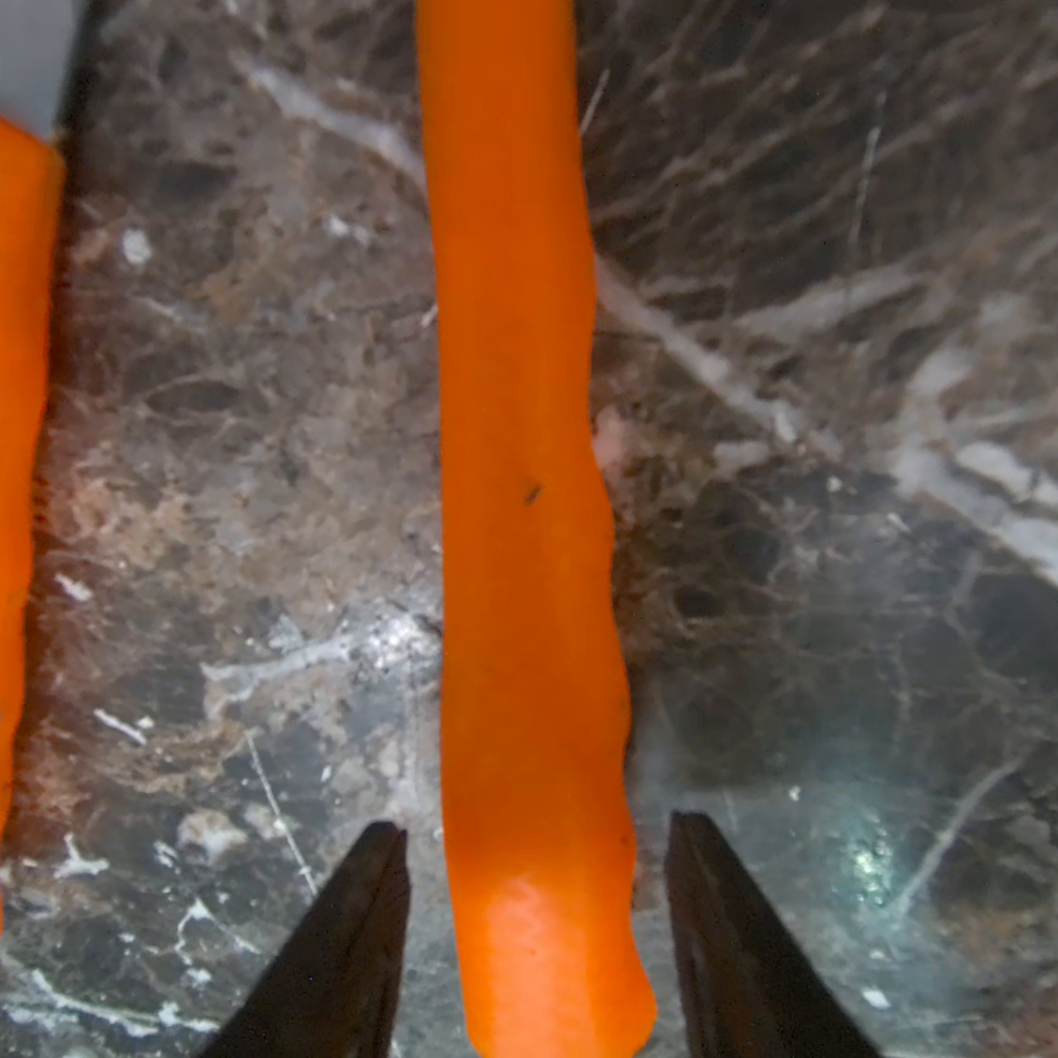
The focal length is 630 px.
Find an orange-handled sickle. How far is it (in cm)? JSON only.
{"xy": [537, 821], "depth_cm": 8.7}
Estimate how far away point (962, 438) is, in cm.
8.0
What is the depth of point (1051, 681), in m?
0.09
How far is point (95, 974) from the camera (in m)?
0.15
